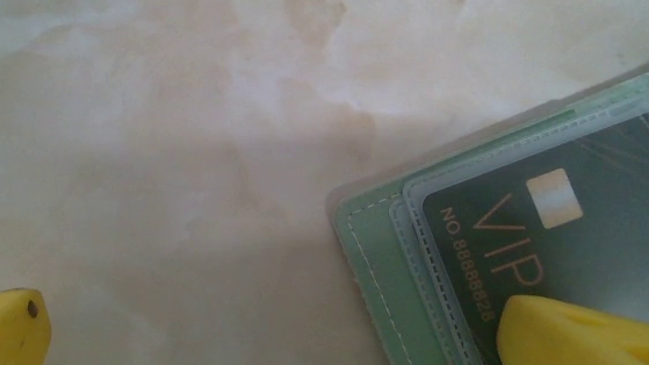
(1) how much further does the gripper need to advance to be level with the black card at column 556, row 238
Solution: approximately 0.9 cm
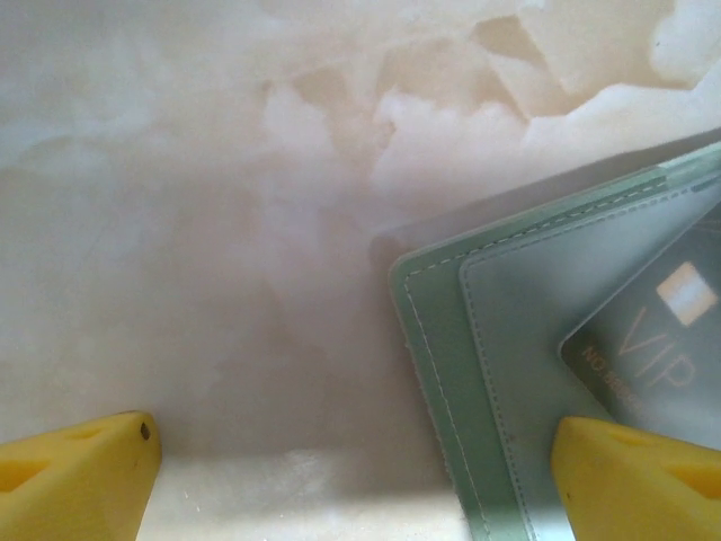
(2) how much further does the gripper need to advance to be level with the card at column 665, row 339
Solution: approximately 0.7 cm
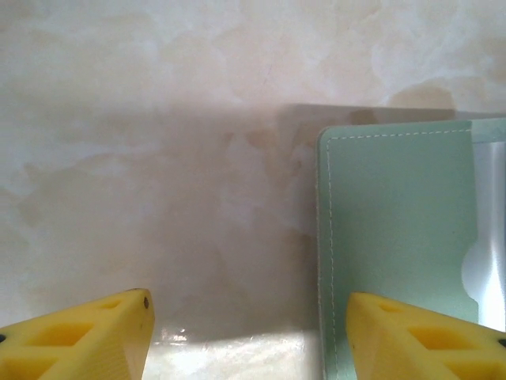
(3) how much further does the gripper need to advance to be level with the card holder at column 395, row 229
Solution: approximately 2.0 cm
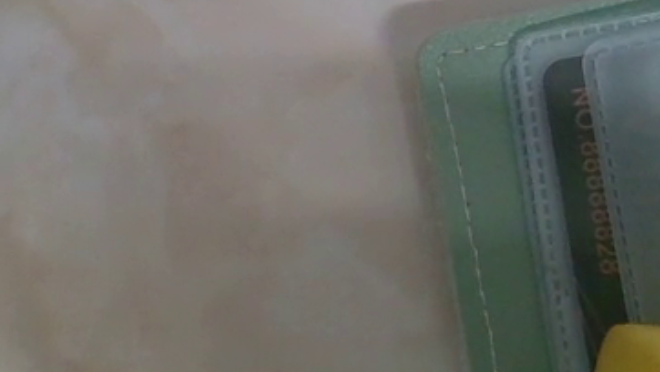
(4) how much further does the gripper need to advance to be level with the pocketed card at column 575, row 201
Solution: approximately 1.4 cm
